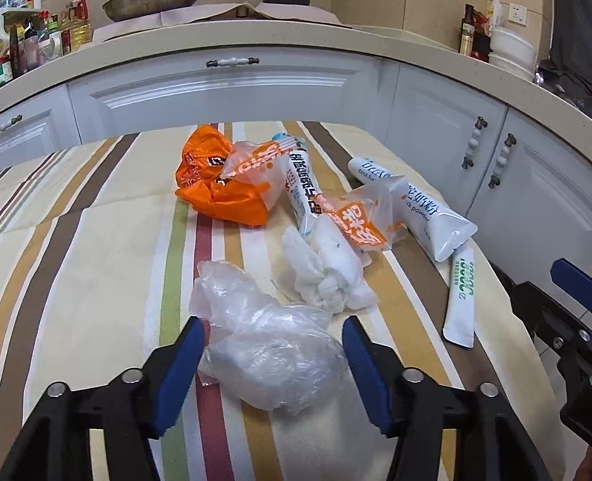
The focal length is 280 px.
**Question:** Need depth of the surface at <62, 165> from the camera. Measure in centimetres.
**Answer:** 28.8

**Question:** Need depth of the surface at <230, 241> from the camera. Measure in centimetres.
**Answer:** 19.2

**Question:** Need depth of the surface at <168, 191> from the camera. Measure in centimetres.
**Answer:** 23.7

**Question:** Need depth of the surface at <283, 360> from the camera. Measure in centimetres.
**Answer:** 10.1

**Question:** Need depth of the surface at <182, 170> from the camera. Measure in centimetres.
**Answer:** 20.1

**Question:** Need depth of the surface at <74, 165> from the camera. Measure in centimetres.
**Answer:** 28.6

